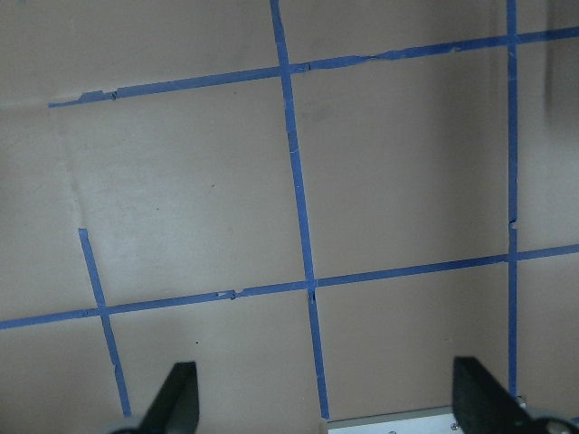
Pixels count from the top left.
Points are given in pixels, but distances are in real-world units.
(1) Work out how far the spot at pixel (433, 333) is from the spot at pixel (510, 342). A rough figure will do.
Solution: 10 centimeters.
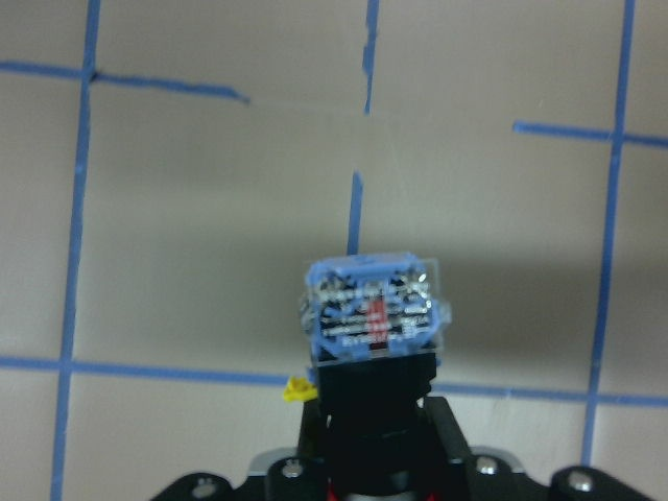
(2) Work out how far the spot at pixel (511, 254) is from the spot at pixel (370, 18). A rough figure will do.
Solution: 25 centimeters.
